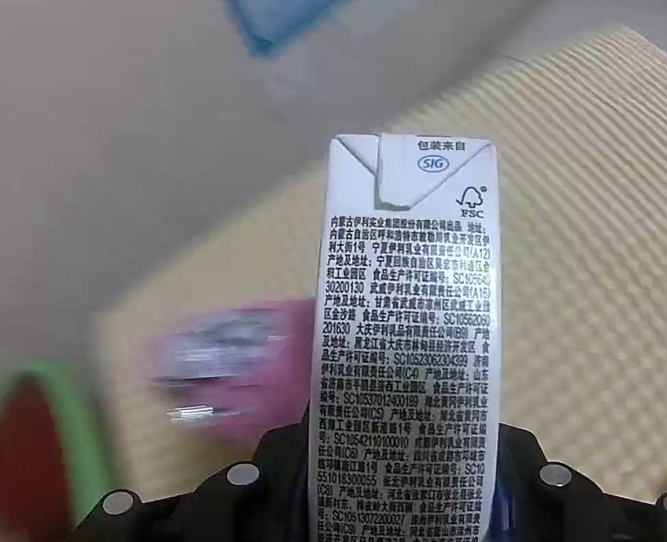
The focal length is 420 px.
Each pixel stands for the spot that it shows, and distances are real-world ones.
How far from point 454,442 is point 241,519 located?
0.044 metres

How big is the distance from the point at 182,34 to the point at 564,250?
45.9 cm

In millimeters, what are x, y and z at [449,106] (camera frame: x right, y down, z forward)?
(86, -128, 302)

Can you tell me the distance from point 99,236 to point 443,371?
1.640 ft

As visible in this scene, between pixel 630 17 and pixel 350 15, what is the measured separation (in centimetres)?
107.6

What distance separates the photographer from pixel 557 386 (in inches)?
7.37

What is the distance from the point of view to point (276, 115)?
594mm

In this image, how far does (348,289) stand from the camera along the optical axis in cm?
8.4

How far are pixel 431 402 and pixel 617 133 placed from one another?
275 millimetres

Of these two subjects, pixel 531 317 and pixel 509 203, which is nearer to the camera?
pixel 531 317

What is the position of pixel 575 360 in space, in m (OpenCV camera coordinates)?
(0.124, 0.046, 0.190)

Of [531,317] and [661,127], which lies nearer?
[531,317]

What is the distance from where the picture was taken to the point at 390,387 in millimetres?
79

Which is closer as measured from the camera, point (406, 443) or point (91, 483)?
point (406, 443)

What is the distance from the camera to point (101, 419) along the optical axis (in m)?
0.273

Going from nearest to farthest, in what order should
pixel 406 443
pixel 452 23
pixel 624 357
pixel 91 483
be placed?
pixel 406 443
pixel 624 357
pixel 91 483
pixel 452 23

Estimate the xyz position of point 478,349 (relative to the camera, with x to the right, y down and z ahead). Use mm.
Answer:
(28, 15, 78)

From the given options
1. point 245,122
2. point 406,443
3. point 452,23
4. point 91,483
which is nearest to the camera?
point 406,443

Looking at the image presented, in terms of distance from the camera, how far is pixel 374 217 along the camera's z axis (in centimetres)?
8.6

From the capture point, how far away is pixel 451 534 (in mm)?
71

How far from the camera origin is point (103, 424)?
0.885 ft

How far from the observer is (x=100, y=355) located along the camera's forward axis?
29.8cm

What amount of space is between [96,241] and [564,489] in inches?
20.83
